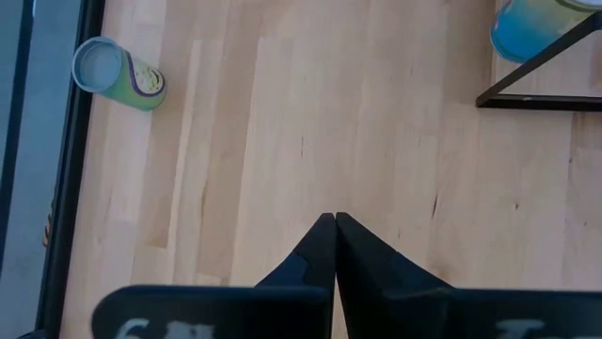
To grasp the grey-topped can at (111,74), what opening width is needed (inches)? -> 2.3 in
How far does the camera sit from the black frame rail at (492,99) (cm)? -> 33.7 cm
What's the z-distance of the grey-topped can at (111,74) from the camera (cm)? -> 34.6 cm
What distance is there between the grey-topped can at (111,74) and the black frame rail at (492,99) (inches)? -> 17.1 in
